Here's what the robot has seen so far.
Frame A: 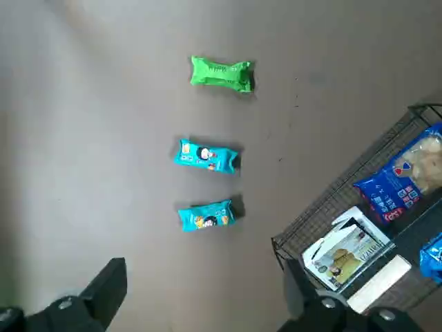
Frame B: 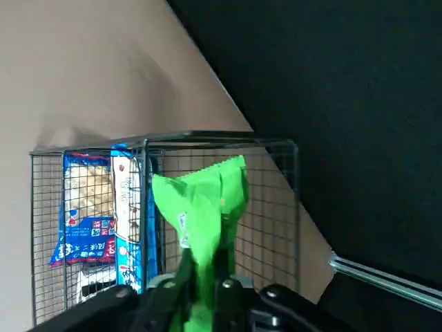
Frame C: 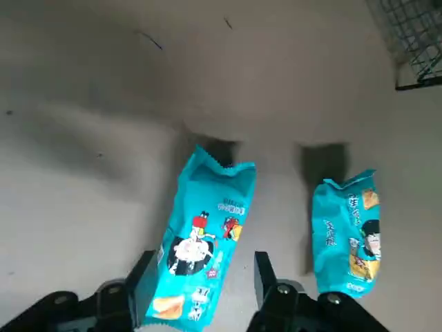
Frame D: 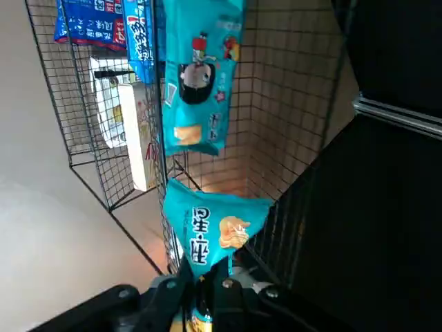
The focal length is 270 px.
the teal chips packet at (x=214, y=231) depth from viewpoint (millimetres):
131
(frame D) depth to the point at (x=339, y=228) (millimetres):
727
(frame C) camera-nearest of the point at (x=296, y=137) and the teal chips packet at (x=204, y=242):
teal chips packet at (x=204, y=242)
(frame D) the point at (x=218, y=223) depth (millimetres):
132
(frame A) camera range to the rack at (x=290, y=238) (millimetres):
597
